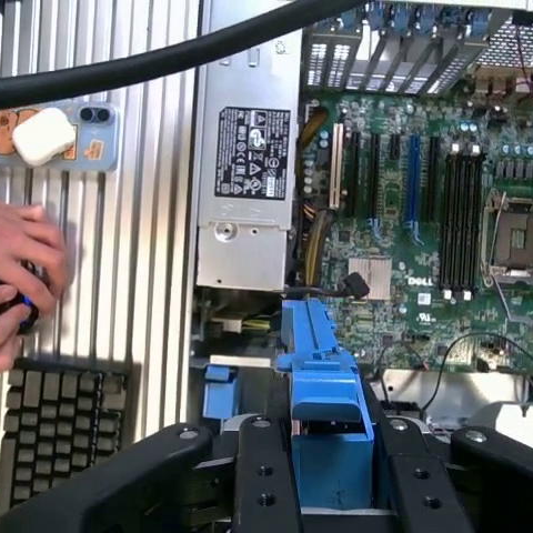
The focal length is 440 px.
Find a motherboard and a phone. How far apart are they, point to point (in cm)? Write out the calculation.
Motherboard: pixel (453, 212), depth ≈ 45.8 cm
Phone: pixel (94, 142), depth ≈ 46.7 cm
Gap across the image ≈ 38.9 cm
Depth gap = 46.7 − 45.8 = 0.9 cm
Total distance = √(gap across the image² + depth gap²) = √(38.9² + 0.9²) = 38.9 cm
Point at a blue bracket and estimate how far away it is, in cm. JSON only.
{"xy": [323, 390], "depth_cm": 11.4}
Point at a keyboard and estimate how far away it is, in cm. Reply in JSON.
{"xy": [64, 428], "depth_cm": 44.3}
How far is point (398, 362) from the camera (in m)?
0.463
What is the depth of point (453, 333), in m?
0.463
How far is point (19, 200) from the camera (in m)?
0.477
